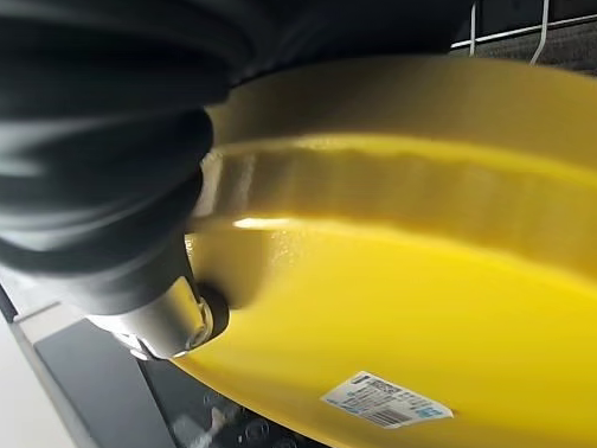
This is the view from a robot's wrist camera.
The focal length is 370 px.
Checking pixel (507, 63) against pixel (303, 269), the one with less depth is pixel (507, 63).
In the comparison between pixel (162, 211) and pixel (413, 445), the closer to the camera is pixel (162, 211).
Comparing pixel (372, 138) and pixel (391, 256), the more distant object is pixel (391, 256).
Looking through the camera, pixel (107, 435) is about 18.2 centimeters away.
